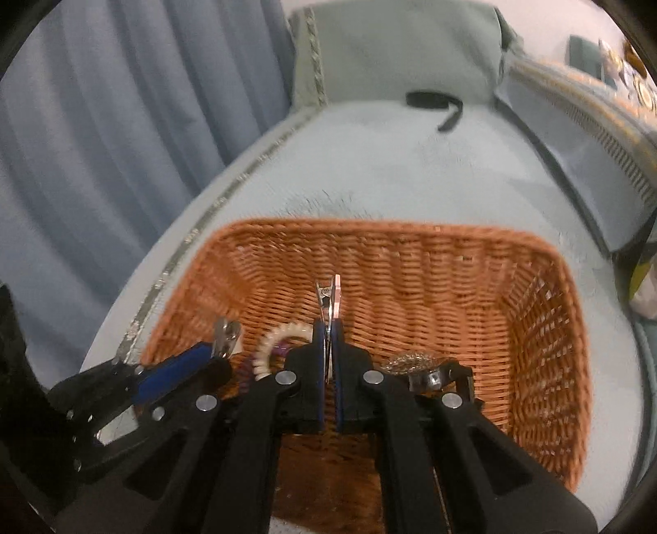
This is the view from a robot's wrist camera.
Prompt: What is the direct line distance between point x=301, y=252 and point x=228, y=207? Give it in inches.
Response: 9.1in or so.

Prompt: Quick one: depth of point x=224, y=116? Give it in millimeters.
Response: About 570mm from the camera.

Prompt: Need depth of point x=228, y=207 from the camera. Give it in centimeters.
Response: Close to 37.4cm.

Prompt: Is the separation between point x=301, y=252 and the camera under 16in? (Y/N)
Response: Y

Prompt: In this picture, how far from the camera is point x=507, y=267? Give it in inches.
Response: I'd estimate 5.9in.

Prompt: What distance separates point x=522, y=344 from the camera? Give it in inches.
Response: It's about 5.4in away.

